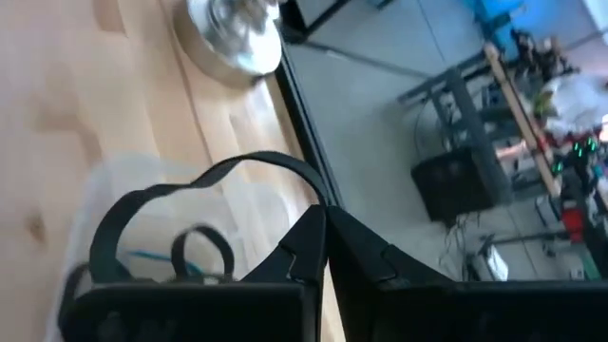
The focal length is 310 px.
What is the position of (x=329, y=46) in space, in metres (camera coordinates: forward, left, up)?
(2.388, -0.206, 0.953)

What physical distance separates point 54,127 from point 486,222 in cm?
383.6

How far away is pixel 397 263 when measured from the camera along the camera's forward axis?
6.7 cm

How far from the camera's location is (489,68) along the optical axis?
2.695m

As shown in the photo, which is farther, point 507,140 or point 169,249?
point 507,140

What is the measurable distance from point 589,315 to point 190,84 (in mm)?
343

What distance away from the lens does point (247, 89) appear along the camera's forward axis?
38.1 cm

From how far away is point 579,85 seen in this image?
2.549 metres

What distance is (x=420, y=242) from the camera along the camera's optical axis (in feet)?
7.728

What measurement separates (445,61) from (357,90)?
2292mm

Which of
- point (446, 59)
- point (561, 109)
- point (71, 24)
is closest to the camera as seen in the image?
point (71, 24)

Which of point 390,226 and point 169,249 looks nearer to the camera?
point 169,249

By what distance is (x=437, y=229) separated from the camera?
2620 mm

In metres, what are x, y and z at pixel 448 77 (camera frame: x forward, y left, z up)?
(2.793, -1.329, 0.834)

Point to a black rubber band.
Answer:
(215,174)

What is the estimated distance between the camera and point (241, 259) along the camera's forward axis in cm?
29.7

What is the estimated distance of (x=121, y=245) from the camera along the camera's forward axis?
23.1cm

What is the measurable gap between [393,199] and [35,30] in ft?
7.410
